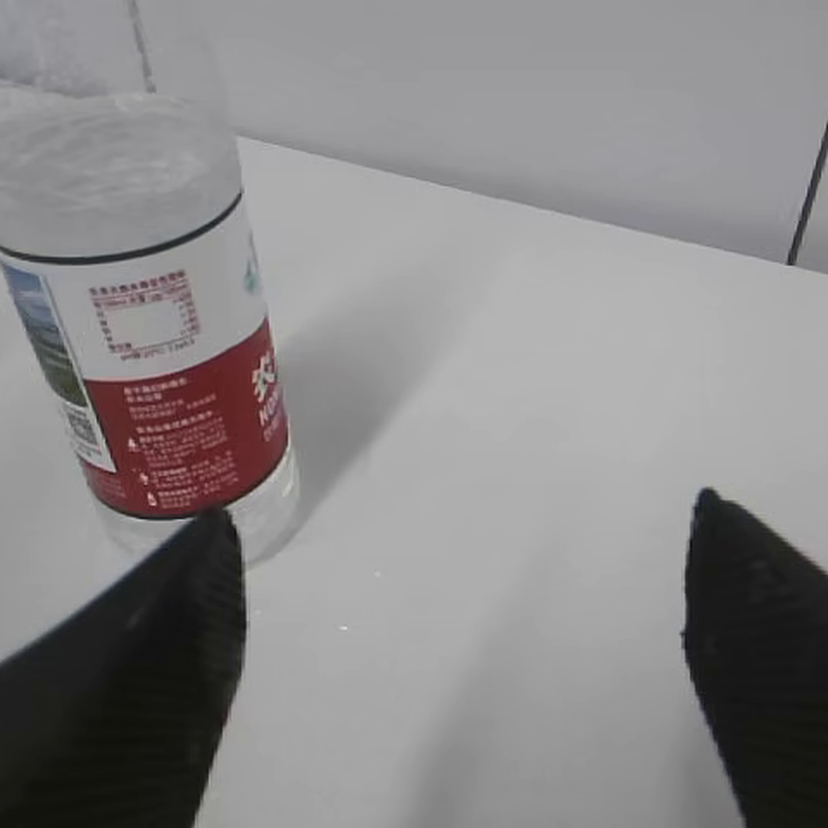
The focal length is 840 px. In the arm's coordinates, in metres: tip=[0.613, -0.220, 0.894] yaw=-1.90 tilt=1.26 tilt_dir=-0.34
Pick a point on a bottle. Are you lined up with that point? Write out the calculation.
Bottle: at (94, 142)
Spot straight below the gripper: below the image
Offset right in the image ~ -0.080 m
Offset up in the image ~ 0.102 m
Image right, in the arm's axes = (cos(yaw), sin(yaw)) = (cos(-1.90), sin(-1.90)) = (-0.323, -0.946)
Image up, in the arm's axes = (-sin(yaw), cos(yaw)) = (0.946, -0.323)
Move = offset right * image right + offset up * image up = -0.080 * (-0.323, -0.946) + 0.102 * (0.946, -0.323) = (0.122, 0.043) m
Target = tip + move = (0.613, -0.220) + (0.122, 0.043) = (0.735, -0.177) m
Distance to move = sqrt(0.122**2 + 0.043**2) = 0.129 m
Lined up (within 0.02 m)? 0.129 >= 0.02, so no
